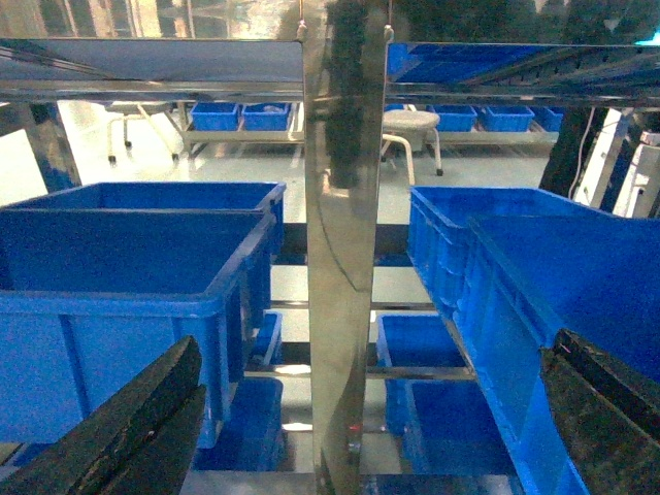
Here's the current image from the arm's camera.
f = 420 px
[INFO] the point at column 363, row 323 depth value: 25.5 cm
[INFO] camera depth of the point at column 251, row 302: 54.1 cm
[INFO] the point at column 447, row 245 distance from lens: 66.2 cm
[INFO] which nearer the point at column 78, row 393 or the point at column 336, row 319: The point at column 336, row 319
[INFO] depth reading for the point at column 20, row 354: 37.3 cm
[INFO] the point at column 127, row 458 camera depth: 7.4 cm
